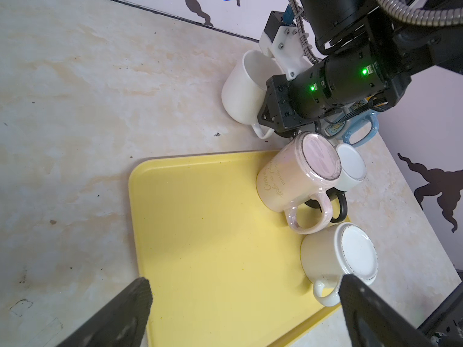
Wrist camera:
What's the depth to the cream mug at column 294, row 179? It's about 11.1 inches away.
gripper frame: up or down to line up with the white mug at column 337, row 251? In the end effector's frame, pointing straight at the white mug at column 337, row 251 requires the gripper to move down.
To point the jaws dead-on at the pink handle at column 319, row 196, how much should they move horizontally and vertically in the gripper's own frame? Shift 4.1 inches to the right and 2.5 inches down.
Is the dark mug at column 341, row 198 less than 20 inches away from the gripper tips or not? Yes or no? Yes
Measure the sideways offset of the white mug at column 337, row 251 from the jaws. It comes to 5.1 inches to the right.
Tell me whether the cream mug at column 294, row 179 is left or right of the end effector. Right.
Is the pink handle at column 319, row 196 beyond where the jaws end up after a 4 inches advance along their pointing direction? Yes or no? Yes
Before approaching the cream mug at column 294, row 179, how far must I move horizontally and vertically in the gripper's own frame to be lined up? In the gripper's frame, pointing the fingers straight at the cream mug at column 294, row 179 calls for a shift of 2.8 inches to the right and 1.7 inches down.
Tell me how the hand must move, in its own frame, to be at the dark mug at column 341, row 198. The TCP reaches the dark mug at column 341, row 198 after a tool-frame translation of 6.7 inches to the right, 4.1 inches down and 9.1 inches forward.
